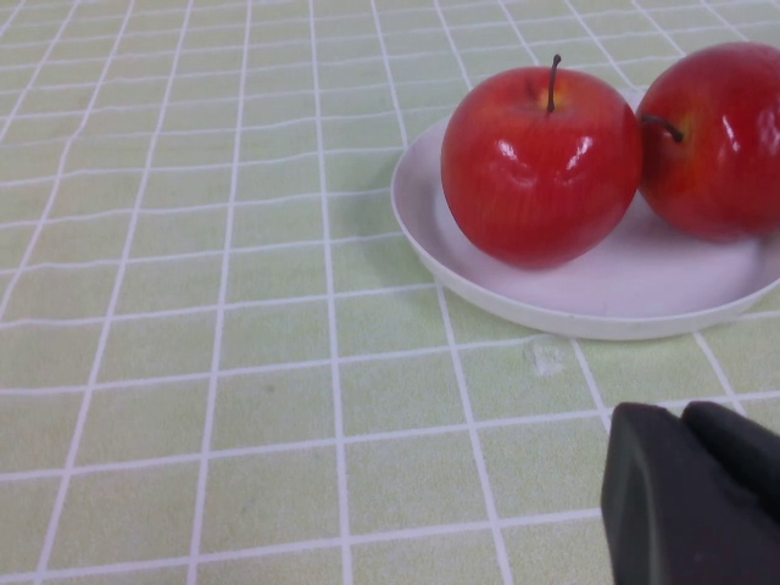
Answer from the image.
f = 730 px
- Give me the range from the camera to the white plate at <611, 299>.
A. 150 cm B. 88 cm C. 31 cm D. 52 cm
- C
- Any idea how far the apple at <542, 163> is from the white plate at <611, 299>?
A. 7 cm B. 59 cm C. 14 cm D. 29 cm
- A
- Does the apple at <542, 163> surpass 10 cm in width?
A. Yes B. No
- B
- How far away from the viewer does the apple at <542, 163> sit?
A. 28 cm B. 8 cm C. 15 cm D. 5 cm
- A
